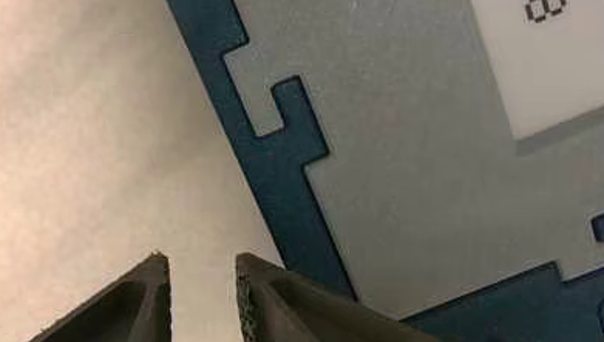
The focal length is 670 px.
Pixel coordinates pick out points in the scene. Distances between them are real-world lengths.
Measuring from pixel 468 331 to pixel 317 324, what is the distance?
5.5 cm

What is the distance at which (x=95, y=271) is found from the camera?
21.5 cm

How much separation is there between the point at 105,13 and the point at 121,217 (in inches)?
2.56

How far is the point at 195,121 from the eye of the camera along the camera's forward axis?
0.206 m

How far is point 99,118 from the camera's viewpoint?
200 millimetres

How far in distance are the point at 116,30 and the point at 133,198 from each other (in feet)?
0.176

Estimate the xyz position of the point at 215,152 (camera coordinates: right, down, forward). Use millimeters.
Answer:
(-27, -6, 210)

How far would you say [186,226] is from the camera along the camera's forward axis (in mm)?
216

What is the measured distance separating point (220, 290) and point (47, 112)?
0.082 meters

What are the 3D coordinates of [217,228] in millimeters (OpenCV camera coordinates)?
(-28, 19, 218)

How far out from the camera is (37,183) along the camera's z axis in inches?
7.93

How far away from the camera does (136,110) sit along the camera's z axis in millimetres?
201

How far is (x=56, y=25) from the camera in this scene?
18.9 cm

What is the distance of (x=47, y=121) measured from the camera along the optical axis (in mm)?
196

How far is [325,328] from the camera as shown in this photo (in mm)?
103

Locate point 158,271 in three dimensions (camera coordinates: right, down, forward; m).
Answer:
(-0.027, 0.019, 0.124)
